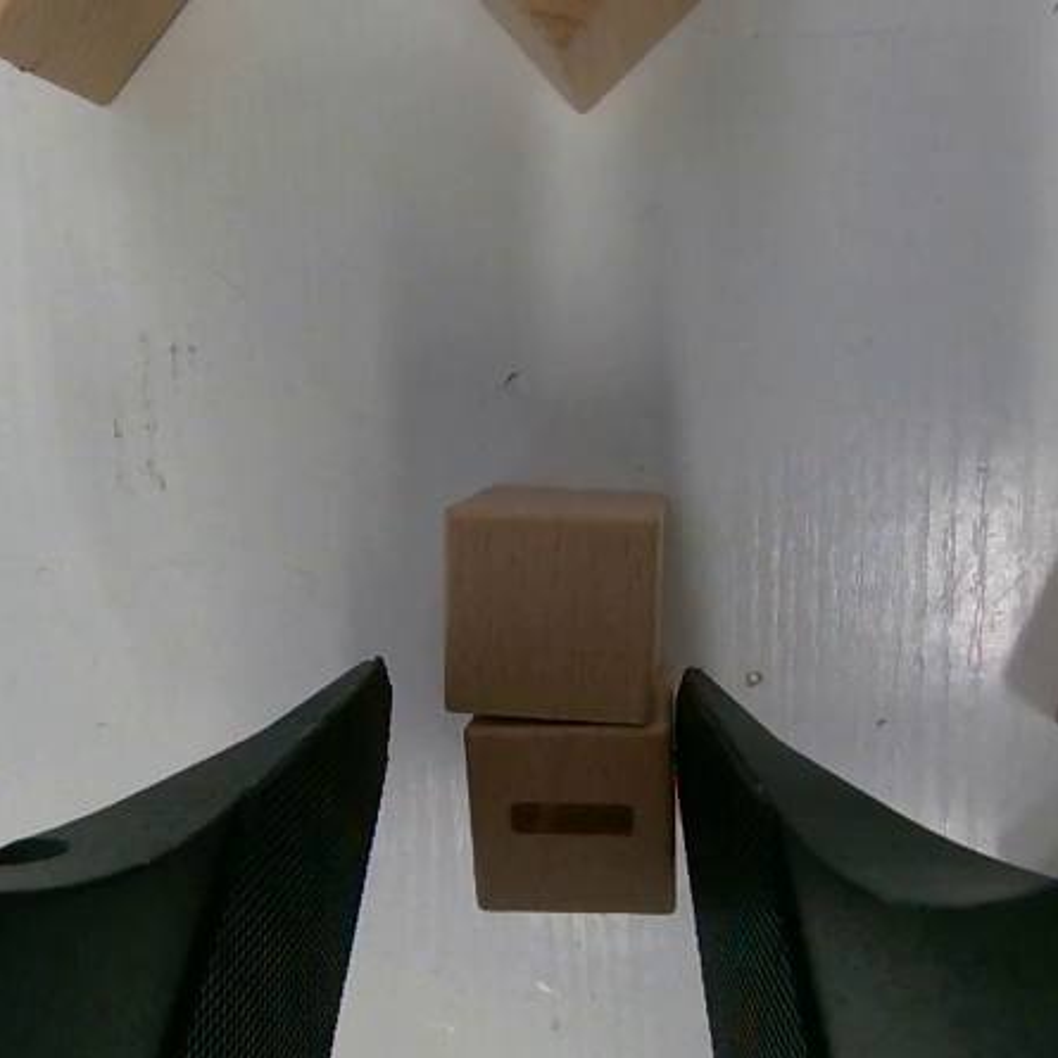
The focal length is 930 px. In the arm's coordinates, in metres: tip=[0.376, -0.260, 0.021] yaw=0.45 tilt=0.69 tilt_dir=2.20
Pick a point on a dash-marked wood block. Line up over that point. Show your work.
Dash-marked wood block: at (569, 816)
Where the gripper would land: (527, 687)
Error right in the picture ≈ 0.010 m
Error up in the picture ≈ -0.014 m
Picture right, in the arm's axes = (cos(yaw), sin(yaw)) = (cos(0.45), sin(0.45)) = (0.900, 0.435)
Picture up, in the arm's axes = (-sin(yaw), cos(yaw)) = (-0.435, 0.900)
Move = error right * picture right + error up * picture up = 0.010 * (0.900, 0.435) + (-0.014) * (-0.435, 0.900) = (0.015, -0.008) m
Target = tip + move = (0.376, -0.260) + (0.015, -0.008) = (0.391, -0.268) m
Length of the move = sqrt(0.015^2 + (-0.008)^2) = 0.017 m
Already lined up (within 0.02 m)? 0.017 < 0.02, so yes
